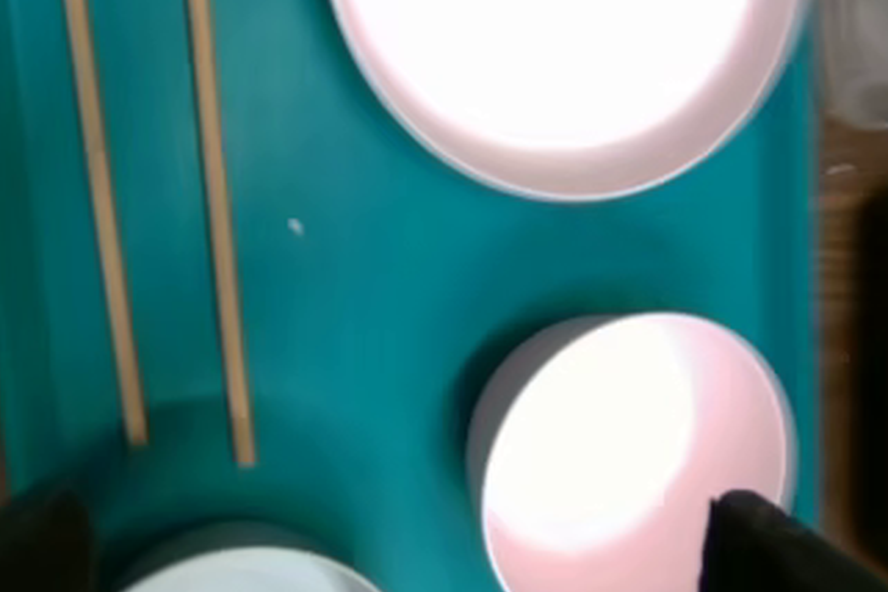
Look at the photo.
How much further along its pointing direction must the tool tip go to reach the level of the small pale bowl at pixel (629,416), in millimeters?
Approximately 204 millimeters.
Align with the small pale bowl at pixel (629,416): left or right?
Right.
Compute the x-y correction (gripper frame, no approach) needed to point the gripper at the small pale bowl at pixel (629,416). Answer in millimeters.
Right by 88 millimeters / down by 151 millimeters.
